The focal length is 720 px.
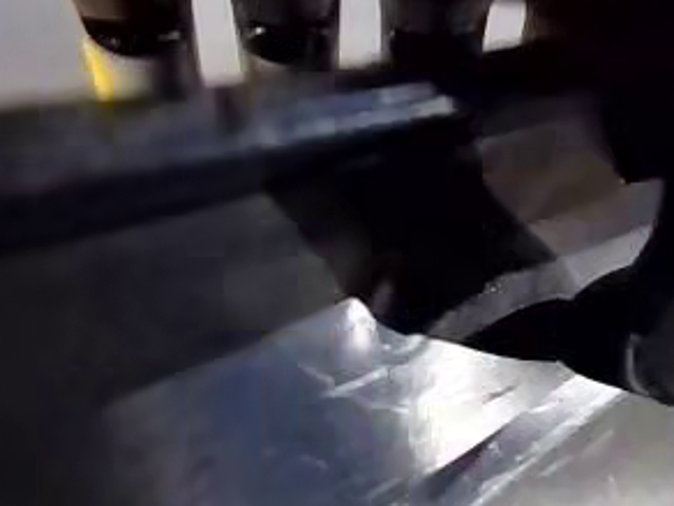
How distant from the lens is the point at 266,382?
0.280ft

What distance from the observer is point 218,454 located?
3.17 inches

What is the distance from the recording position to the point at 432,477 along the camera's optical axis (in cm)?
9.3

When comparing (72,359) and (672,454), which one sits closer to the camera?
(72,359)

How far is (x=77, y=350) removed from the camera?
0.08m

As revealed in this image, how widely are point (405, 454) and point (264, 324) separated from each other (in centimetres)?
2.5

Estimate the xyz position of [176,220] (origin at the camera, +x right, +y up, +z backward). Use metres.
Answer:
(-0.018, 0.003, -0.081)

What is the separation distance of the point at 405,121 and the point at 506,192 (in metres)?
0.02

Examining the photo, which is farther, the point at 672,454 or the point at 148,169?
the point at 672,454

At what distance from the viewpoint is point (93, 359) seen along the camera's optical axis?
0.08 m

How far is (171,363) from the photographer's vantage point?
0.08 m

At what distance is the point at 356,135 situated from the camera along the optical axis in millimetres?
86

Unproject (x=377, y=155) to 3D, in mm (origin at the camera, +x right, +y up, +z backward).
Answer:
(5, 11, -89)

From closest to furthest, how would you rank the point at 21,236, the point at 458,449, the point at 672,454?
the point at 21,236
the point at 458,449
the point at 672,454

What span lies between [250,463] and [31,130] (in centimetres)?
4.2

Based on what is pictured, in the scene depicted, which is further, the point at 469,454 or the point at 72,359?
the point at 469,454

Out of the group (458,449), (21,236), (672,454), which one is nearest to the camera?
(21,236)

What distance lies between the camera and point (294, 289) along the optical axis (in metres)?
0.09

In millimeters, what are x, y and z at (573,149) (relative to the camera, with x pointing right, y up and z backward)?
(33, 14, -104)

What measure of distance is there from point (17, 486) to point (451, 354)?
56 mm

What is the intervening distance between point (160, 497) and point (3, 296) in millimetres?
26

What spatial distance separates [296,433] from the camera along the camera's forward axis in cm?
8.5

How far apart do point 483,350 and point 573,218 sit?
0.077 feet
